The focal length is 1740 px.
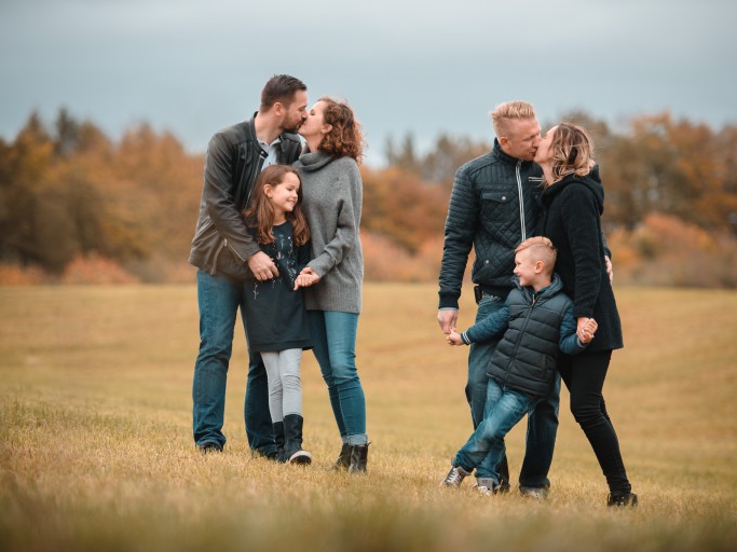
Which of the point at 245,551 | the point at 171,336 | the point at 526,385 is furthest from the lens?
the point at 171,336

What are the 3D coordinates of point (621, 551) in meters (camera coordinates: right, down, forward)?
(0.96, 1.05, 6.61)

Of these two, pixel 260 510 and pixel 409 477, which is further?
pixel 409 477

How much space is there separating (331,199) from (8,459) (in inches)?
174

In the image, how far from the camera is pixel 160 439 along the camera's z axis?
45.6 feet

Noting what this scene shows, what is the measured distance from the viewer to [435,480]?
12.9 meters

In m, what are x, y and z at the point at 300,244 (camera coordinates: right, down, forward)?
(-0.51, -0.24, 13.08)

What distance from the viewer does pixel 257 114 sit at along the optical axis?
44.7ft

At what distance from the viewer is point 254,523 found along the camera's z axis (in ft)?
20.6

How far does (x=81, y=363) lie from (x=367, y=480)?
153 ft

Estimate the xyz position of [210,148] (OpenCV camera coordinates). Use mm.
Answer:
(-1195, -970, 13235)

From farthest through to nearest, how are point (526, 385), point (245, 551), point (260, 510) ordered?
point (526, 385), point (260, 510), point (245, 551)

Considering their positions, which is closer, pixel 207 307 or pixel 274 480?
pixel 274 480

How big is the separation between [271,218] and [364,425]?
1.68m

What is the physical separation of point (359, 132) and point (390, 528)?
7.21 meters

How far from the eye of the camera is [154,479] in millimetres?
9039

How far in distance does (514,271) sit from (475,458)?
4.45 ft

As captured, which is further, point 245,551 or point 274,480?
point 274,480

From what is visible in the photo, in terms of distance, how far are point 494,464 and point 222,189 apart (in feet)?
9.46

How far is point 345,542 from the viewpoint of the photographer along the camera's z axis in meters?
6.22

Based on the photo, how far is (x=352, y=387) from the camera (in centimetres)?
1288

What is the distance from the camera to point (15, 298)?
72794mm

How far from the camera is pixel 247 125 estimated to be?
13.4 metres
